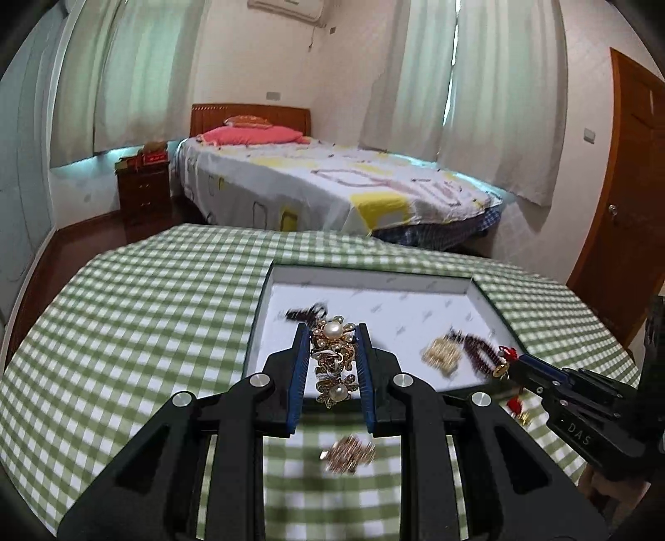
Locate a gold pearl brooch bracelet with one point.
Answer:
(335, 362)

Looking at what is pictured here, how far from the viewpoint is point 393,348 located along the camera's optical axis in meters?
0.288

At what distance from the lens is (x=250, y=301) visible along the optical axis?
12.95 inches

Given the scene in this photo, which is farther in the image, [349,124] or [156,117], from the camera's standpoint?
[349,124]

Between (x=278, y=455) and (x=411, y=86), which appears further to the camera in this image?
(x=411, y=86)

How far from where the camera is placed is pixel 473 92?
1.266 m

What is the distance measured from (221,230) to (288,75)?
2.610m

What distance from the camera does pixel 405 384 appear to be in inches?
2.82

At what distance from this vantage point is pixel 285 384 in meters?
0.074

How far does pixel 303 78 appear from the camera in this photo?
2.307 meters

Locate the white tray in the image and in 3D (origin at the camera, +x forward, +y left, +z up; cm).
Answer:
(374,283), at (38.2, -6.2, -2.2)

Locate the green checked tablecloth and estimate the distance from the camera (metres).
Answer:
(125, 333), 0.232 metres

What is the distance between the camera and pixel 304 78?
2.318 m

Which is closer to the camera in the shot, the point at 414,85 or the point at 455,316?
the point at 455,316

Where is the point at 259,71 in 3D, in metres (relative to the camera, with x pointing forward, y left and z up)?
(1.965, 0.756, 2.005)

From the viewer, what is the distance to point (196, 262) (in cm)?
38.9

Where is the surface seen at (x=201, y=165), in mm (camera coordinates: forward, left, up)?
(1299, 786, 619)

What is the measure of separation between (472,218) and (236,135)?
1785mm

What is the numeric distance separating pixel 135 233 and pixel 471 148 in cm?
249.2

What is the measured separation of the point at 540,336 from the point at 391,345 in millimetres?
292
